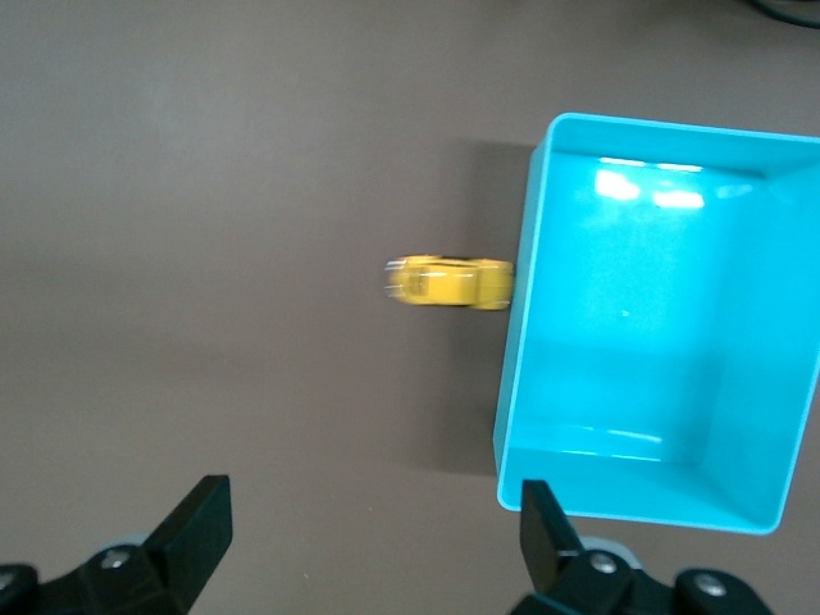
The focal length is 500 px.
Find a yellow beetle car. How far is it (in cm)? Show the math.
Location: (449, 281)
Edges: (447, 305), (450, 257)
Size in pixels = sqrt((450 - 447)^2 + (305 - 257)^2) = 48 px
Real size ≈ 4.4 cm
Distance = focal length * real size / size in pixels = 500 * 4.4 / 48 = 45.8 cm
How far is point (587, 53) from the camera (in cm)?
44.3
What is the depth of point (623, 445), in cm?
50.9
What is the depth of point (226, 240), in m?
0.48
